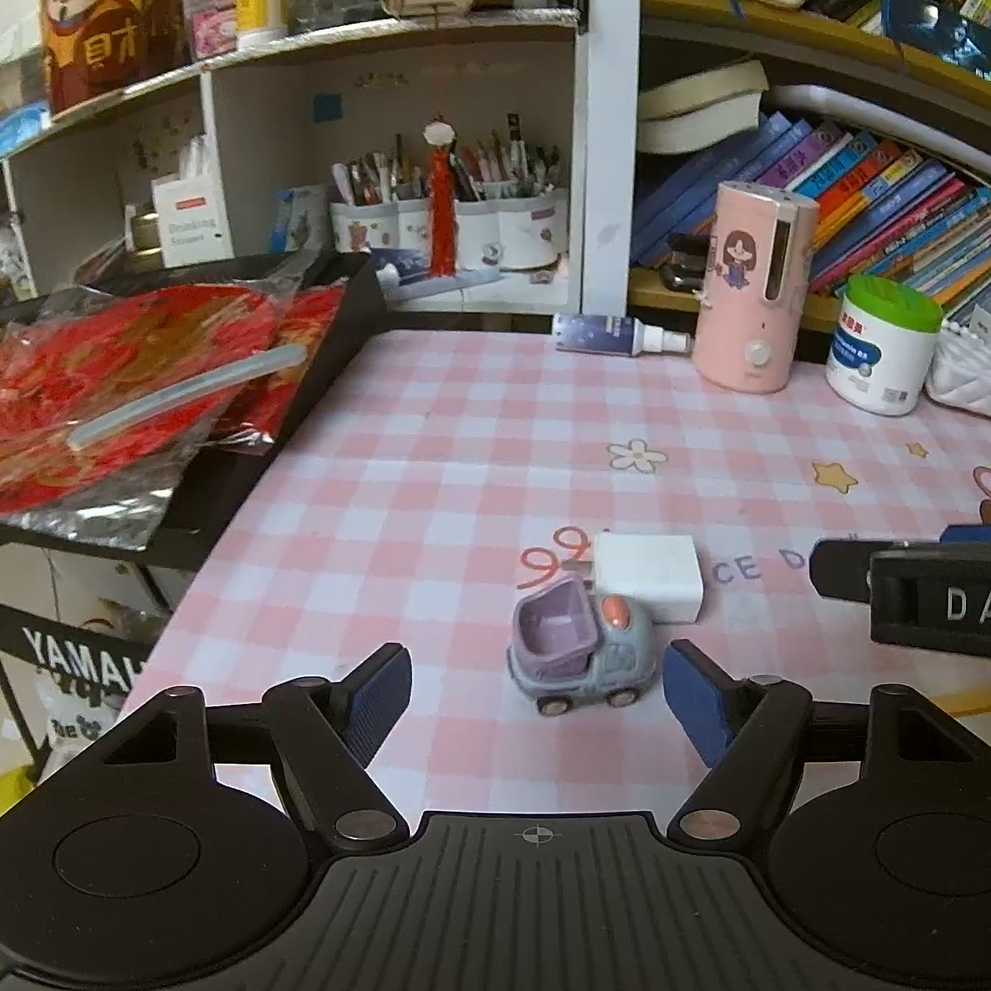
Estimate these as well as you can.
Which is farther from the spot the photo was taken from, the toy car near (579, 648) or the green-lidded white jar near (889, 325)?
green-lidded white jar

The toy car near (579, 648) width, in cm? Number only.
5.9

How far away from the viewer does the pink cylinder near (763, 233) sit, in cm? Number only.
37.1

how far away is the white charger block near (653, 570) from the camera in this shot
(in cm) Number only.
27.1

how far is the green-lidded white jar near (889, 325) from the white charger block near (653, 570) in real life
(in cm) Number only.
31.1

